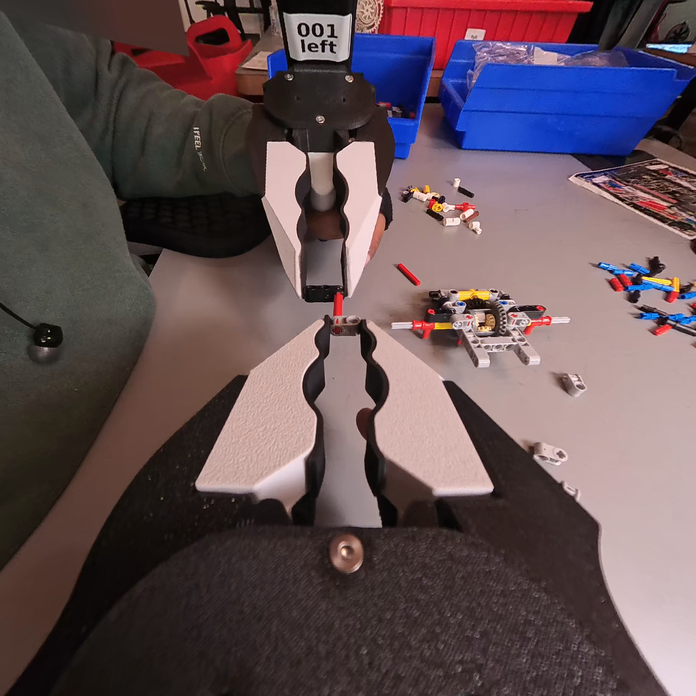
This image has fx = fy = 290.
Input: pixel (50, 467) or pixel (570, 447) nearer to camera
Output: pixel (50, 467)
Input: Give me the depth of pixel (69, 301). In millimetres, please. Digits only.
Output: 178
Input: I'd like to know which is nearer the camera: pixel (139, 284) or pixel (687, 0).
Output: pixel (139, 284)
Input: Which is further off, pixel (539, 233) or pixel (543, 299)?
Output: pixel (539, 233)
